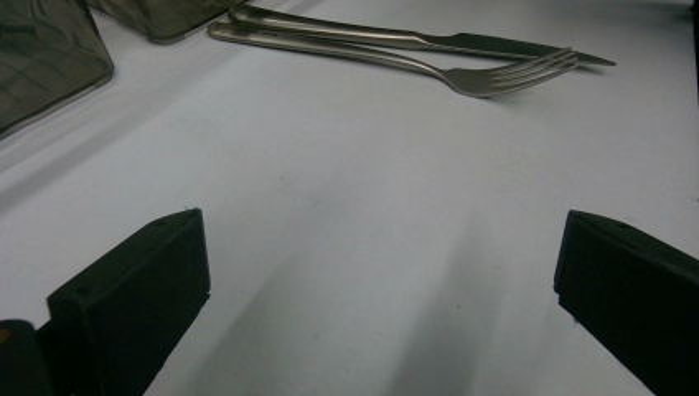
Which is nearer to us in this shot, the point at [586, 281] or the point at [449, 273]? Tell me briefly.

Should be the point at [586, 281].

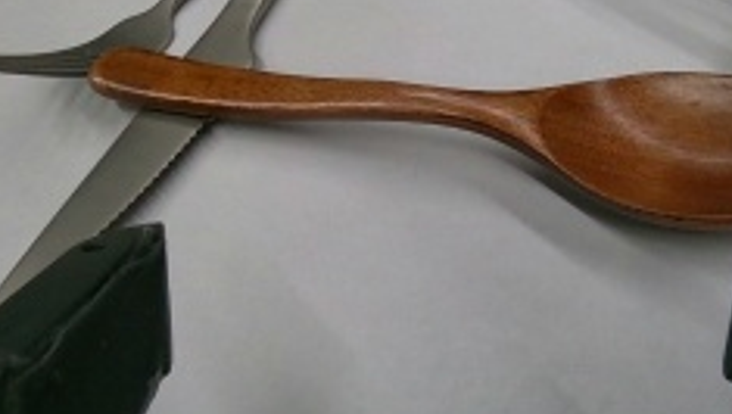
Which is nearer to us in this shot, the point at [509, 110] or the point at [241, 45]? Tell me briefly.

Should be the point at [509, 110].

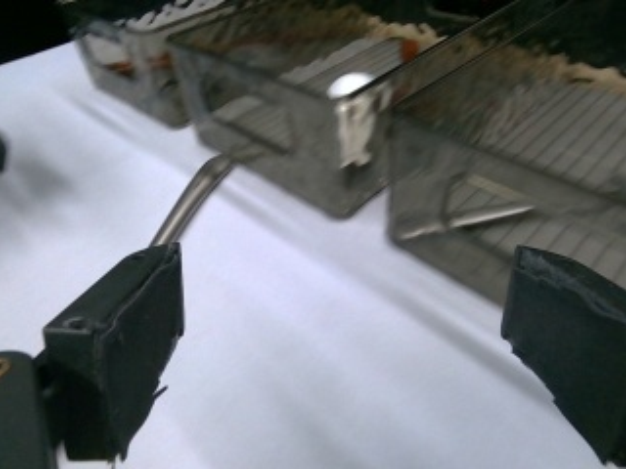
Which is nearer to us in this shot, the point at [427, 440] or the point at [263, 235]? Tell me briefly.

Should be the point at [427, 440].

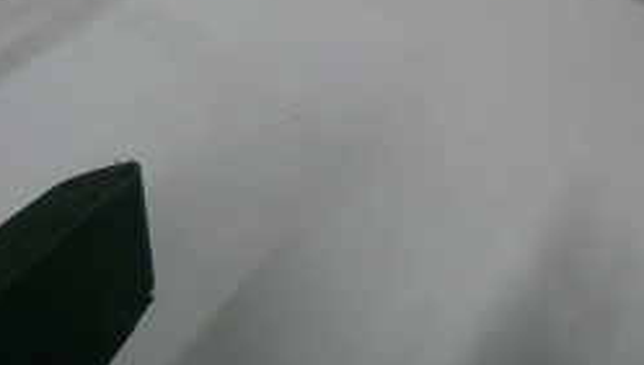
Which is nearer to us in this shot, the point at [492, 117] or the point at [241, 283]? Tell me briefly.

Should be the point at [241, 283].

